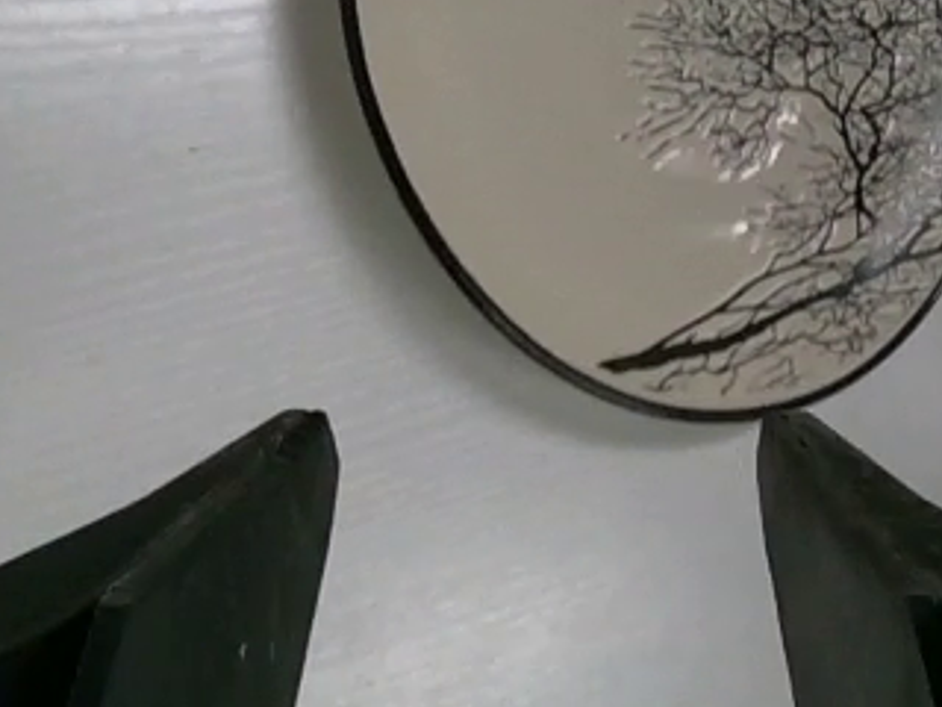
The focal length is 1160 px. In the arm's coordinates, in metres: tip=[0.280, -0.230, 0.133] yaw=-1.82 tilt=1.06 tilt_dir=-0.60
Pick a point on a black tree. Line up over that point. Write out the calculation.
Black tree: at (828, 81)
Going straight down, the gripper lands at: (267, 416)
Gap right in the image ~ 0.161 m
Gap up in the image ~ 0.095 m
Image right, in the arm's axes = (cos(yaw), sin(yaw)) = (cos(-1.82), sin(-1.82)) = (-0.247, -0.969)
Image up, in the arm's axes = (-sin(yaw), cos(yaw)) = (0.969, -0.247)
Move = gap right * image right + gap up * image up = 0.161 * (-0.247, -0.969) + 0.095 * (0.969, -0.247) = (0.052, -0.179) m
Goal = tip + move = (0.280, -0.230) + (0.052, -0.179) = (0.332, -0.409) m
Distance to move = sqrt(0.052**2 + (-0.179)**2) = 0.186 m
Lined up before the move (within 0.02 m)? 0.186 >= 0.02, so no
